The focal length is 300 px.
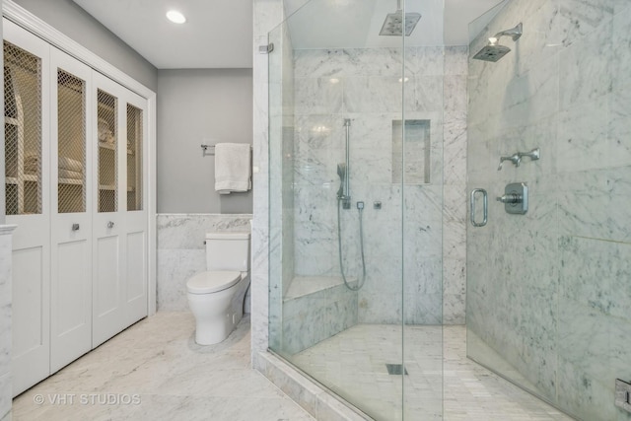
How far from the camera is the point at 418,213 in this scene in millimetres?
1300

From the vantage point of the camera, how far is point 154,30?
7.47ft

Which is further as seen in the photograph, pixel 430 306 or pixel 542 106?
pixel 542 106

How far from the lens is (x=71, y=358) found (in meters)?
1.94

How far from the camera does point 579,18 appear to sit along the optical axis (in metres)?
1.40

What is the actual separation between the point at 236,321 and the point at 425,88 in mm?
2269

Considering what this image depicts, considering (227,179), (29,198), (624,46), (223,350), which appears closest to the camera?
(624,46)

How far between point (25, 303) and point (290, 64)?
6.70ft

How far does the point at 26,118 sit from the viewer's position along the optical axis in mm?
1710

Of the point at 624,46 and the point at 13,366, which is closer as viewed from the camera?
the point at 624,46

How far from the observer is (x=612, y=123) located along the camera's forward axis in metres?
1.26

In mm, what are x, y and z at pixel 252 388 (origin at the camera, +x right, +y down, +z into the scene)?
(-351, 1000, 1694)

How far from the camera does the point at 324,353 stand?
160 centimetres

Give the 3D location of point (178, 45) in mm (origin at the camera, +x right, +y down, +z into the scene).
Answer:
(-1124, -1356, 2490)

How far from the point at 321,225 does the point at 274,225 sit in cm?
35

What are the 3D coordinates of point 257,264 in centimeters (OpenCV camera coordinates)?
(-37, 34, 192)

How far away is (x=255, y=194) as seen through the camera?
194cm

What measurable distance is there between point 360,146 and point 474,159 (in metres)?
1.10

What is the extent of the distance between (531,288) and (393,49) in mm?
1479

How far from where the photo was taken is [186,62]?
2779mm

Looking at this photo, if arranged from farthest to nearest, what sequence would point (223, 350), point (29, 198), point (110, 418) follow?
1. point (223, 350)
2. point (29, 198)
3. point (110, 418)

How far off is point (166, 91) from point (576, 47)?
10.1ft

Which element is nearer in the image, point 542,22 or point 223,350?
point 542,22
